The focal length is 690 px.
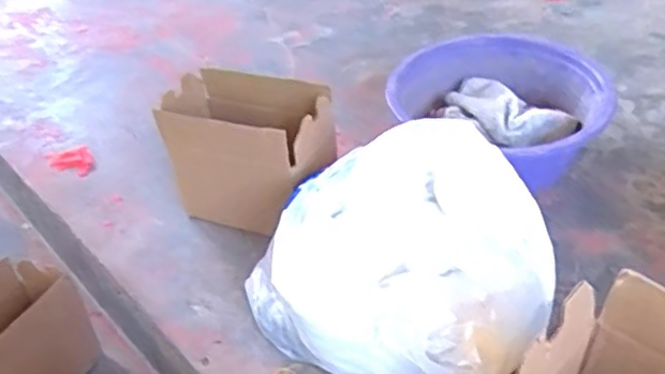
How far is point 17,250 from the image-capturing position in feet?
4.15

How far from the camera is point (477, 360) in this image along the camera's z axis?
605 millimetres

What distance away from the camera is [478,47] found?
3.393 feet

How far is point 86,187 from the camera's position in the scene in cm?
105.1

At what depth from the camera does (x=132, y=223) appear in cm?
98.3

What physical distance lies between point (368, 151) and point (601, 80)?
36.6cm

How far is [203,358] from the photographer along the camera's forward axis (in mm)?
796

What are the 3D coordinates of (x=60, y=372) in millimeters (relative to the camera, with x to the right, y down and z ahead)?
(-383, 262, 936)

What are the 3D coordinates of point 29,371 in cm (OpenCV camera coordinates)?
(-41.4, 25.2, 90.2)

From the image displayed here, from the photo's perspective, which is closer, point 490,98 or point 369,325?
point 369,325

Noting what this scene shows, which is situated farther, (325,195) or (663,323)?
(325,195)

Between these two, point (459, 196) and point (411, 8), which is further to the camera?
point (411, 8)

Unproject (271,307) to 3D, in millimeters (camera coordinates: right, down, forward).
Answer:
(-70, 137, 780)

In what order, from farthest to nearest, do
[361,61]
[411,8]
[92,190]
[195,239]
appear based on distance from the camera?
[411,8]
[361,61]
[92,190]
[195,239]

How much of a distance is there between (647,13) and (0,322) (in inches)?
47.70

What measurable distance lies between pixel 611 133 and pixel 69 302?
81.8 cm

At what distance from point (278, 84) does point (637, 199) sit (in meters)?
0.50

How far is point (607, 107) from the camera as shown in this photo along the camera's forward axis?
3.104 ft

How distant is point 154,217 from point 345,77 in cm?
43.8

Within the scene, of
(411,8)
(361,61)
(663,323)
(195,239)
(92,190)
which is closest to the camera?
(663,323)

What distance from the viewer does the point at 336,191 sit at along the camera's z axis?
0.80 m

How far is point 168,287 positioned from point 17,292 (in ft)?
0.72

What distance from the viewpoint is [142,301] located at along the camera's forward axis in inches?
34.52
